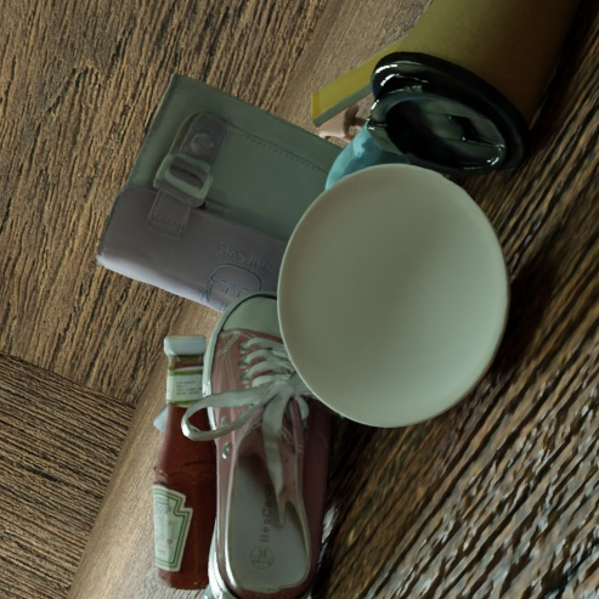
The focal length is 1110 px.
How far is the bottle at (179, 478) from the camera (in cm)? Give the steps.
Opposite edges: (184, 335), (182, 588)
True size ≈ 20.8 cm
Size in pixels = sqrt((184 - 182)^2 + (588 - 335)^2) = 253 px
Depth = focal length * true size / size in pixels = 1110 * 20.8 / 253 = 91.3 cm
